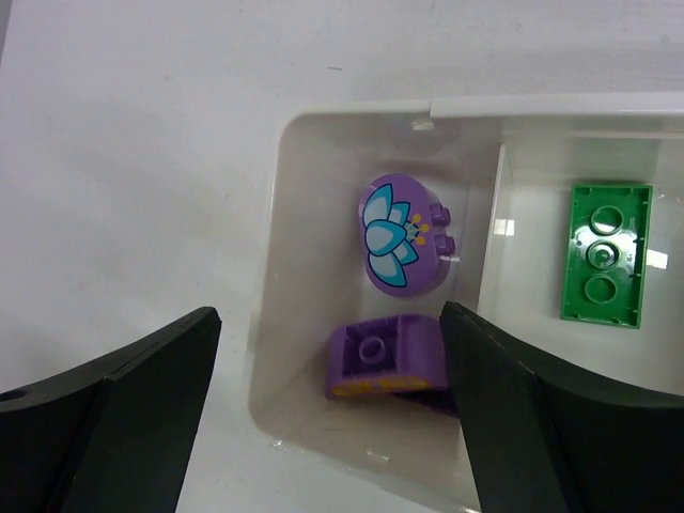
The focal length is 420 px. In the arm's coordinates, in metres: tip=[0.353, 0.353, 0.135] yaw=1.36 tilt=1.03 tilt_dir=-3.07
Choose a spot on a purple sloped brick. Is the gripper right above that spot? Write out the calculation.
Purple sloped brick: pixel (384, 358)
Going straight down, the gripper lands at: (411, 307)
Offset right in the image ≈ -0.002 m
Offset up in the image ≈ -0.024 m
Image right, in the arm's axes = (cos(yaw), sin(yaw)) = (cos(1.36), sin(1.36)) = (0.209, 0.978)
Image up, in the arm's axes = (-sin(yaw), cos(yaw)) = (-0.978, 0.209)
Move = offset right × image right + offset up × image up = -0.002 × (0.209, 0.978) + (-0.024) × (-0.978, 0.209) = (0.023, -0.007) m
Goal = tip + move = (0.353, 0.353) + (0.023, -0.007) = (0.376, 0.346) m
Distance to move = √(0.023² + (-0.007)²) = 0.024 m
Lined up (within 0.02 m)? 0.024 ≥ 0.02, so no
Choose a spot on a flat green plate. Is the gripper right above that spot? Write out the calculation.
Flat green plate: pixel (607, 251)
Going straight down, the gripper lands at: (411, 307)
Offset right in the image ≈ 0.097 m
Offset up in the image ≈ 0.025 m
Image right, in the arm's axes = (cos(yaw), sin(yaw)) = (cos(1.36), sin(1.36)) = (0.209, 0.978)
Image up, in the arm's axes = (-sin(yaw), cos(yaw)) = (-0.978, 0.209)
Move = offset right × image right + offset up × image up = 0.097 × (0.209, 0.978) + 0.025 × (-0.978, 0.209) = (-0.004, 0.100) m
Goal = tip + move = (0.353, 0.353) + (-0.004, 0.100) = (0.349, 0.453) m
Distance to move = √((-0.004)² + 0.100²) = 0.100 m
Lined up (within 0.02 m)? 0.100 ≥ 0.02, so no
